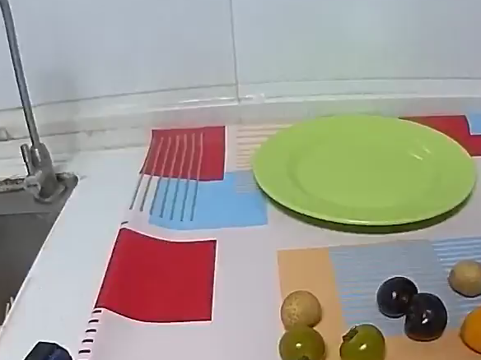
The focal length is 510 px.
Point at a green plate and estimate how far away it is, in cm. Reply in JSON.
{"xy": [341, 170], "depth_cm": 51.0}
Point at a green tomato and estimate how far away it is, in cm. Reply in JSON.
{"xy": [364, 344], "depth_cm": 29.4}
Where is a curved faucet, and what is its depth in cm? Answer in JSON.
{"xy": [44, 185], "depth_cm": 52.1}
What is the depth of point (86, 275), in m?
0.392
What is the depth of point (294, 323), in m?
0.325
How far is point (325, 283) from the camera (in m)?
0.376
